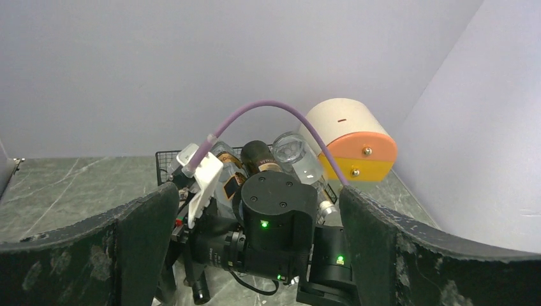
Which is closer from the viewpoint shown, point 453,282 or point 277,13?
point 453,282

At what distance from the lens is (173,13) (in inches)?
22.65

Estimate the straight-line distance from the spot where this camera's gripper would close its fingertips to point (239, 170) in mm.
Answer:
442

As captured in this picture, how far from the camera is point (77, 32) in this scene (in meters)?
0.550

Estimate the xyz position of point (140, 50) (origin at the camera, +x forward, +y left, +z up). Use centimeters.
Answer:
(60.5, 28.5, 23.0)

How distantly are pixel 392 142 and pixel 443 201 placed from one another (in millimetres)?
359

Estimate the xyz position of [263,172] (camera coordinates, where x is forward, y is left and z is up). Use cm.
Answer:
(27.3, 0.6, -1.8)

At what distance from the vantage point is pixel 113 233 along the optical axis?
0.272 ft

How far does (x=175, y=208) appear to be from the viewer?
141 mm

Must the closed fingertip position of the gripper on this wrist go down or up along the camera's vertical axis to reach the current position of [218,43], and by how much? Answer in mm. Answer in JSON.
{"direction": "up", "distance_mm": 277}

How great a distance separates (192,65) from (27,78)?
1.126ft

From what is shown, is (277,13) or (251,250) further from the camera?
(277,13)

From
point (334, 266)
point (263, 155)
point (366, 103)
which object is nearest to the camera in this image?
point (334, 266)

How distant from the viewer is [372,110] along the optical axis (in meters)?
0.925

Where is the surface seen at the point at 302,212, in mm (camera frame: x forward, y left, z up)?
(240, -28, -50)

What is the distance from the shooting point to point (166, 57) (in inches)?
24.77

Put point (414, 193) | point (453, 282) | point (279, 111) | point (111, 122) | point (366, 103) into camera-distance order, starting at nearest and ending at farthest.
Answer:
point (453, 282) → point (111, 122) → point (279, 111) → point (366, 103) → point (414, 193)

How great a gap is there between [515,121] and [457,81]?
0.654ft

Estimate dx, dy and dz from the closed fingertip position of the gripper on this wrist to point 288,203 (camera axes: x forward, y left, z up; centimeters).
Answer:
(9.5, -2.2, -2.6)

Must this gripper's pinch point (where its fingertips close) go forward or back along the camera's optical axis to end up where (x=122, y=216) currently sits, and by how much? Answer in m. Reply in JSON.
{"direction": "back", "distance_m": 0.057}

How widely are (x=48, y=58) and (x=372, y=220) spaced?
0.717 meters

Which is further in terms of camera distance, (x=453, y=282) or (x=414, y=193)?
(x=414, y=193)

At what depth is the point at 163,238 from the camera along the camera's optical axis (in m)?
0.124

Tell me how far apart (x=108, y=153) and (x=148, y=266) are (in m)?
0.755

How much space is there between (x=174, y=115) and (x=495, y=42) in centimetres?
87.9

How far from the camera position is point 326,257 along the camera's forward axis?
0.279m

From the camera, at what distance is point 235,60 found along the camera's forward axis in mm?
679
